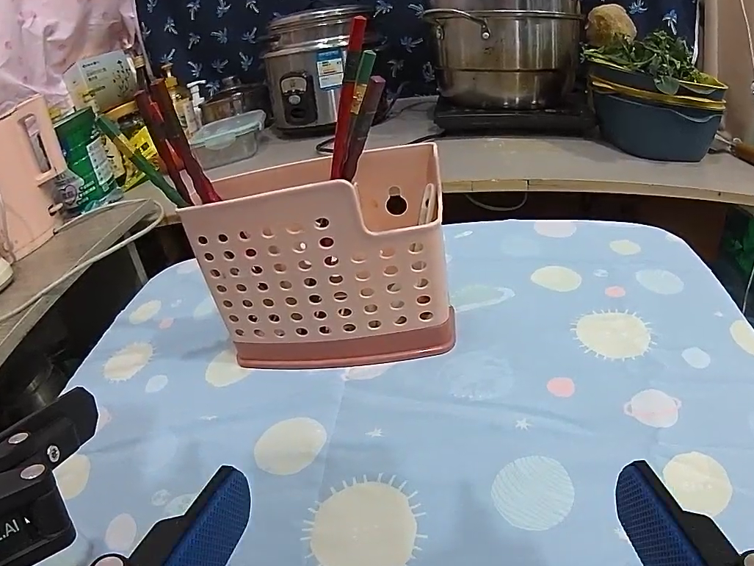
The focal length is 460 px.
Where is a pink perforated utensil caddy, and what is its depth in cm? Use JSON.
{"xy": [319, 270], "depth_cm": 30.0}
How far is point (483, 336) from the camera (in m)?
0.359
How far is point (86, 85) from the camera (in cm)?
72.6
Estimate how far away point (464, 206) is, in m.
0.598
